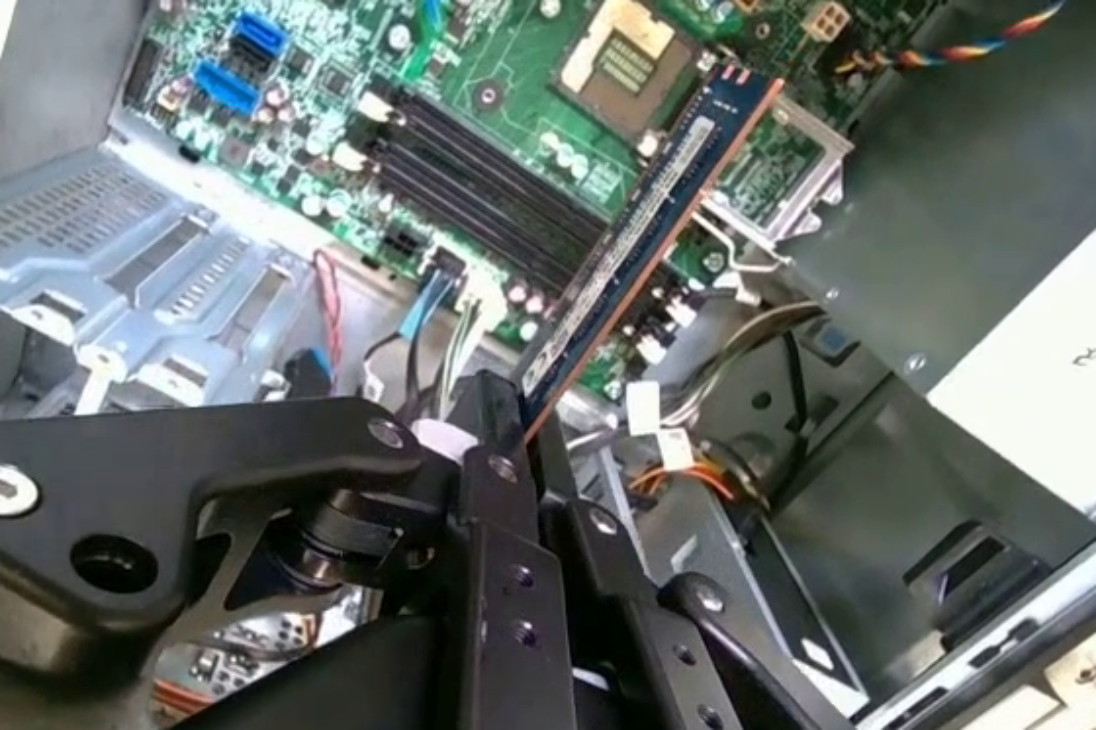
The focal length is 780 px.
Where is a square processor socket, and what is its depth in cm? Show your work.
Pixel: (625, 67)
Edges: (582, 36), (671, 96)
Size in pixels = √((671 − 582)² + (96 − 36)²) = 107 px
Actual size ≈ 4.1 cm
Distance = focal length × actual size / size in pixels = 780 × 4.1 / 107 = 29.9 cm
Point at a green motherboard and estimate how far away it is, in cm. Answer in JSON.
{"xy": [572, 87], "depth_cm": 29.6}
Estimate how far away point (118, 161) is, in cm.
30.7
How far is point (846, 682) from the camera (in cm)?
27.4
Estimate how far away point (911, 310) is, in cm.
23.4
